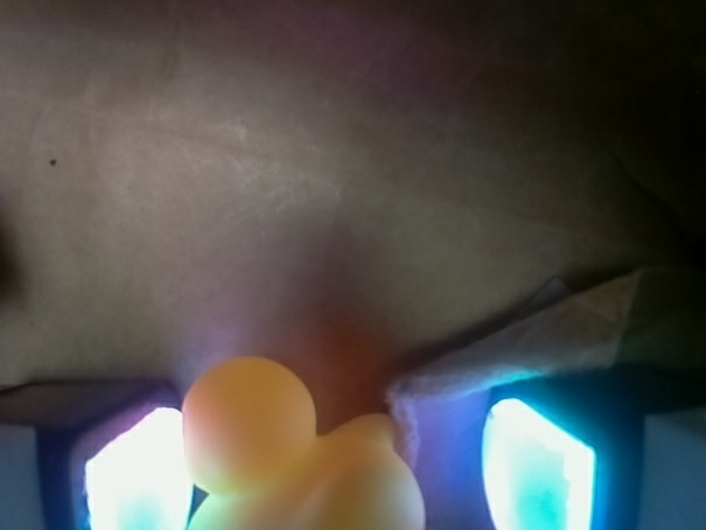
Prompt: Find out if point column 254, row 173 is farther than 0.17 m from the camera
(1) Yes
(2) No
Response: 2

Prompt: What's the z-distance of point column 385, row 232 from the camera?
(1) 0.041 m
(2) 0.157 m
(3) 0.305 m
(4) 0.081 m
Response: 4

Prompt: does point column 169, row 306 exceed 0.11 m in distance from the camera
(1) No
(2) Yes
Response: 1

